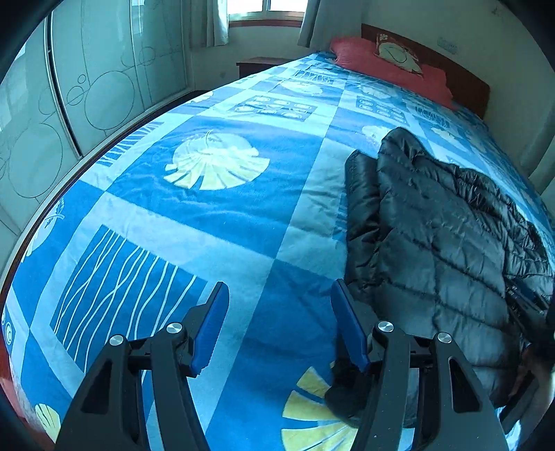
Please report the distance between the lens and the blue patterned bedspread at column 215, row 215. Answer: The blue patterned bedspread at column 215, row 215 sits about 7.9 inches away.
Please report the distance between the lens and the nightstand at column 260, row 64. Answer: The nightstand at column 260, row 64 sits about 47.2 inches away.
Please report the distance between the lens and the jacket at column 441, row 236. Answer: The jacket at column 441, row 236 sits about 5.8 inches away.
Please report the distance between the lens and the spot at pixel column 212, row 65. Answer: The spot at pixel column 212, row 65 sits about 60.6 inches away.
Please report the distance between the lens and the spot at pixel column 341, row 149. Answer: The spot at pixel column 341, row 149 sits about 11.5 inches away.
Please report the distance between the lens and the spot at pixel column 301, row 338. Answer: The spot at pixel column 301, row 338 sits about 5.7 inches away.
